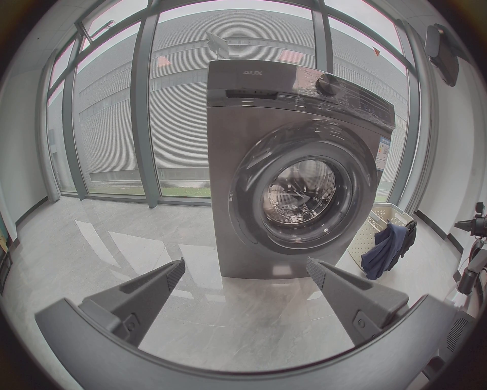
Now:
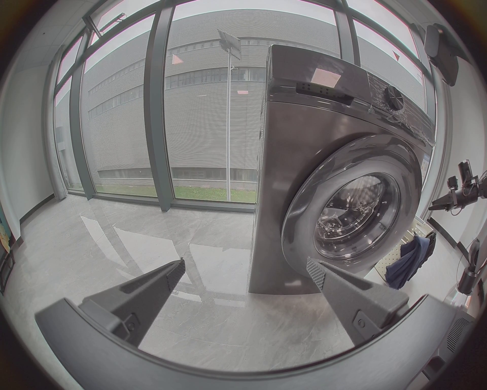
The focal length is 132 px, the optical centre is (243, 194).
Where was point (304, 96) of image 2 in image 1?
[235, 100]
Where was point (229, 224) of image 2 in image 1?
[210, 217]
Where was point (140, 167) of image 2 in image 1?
[131, 168]
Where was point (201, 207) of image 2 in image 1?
[185, 202]
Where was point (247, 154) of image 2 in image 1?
hidden
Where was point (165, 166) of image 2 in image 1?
[151, 166]
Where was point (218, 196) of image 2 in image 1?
[201, 192]
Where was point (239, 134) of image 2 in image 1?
hidden
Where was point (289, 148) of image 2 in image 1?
[226, 143]
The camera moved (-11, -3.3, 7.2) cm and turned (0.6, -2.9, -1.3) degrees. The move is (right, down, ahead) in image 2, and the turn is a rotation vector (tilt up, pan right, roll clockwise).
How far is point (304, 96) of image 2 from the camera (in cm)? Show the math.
In image 1: (235, 100)
Lens distortion: too large to triangulate
Depth by eye ≈ 19.0 cm
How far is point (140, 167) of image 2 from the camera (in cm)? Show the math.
In image 1: (131, 168)
Lens distortion: too large to triangulate
Depth by eye ≈ 105.1 cm
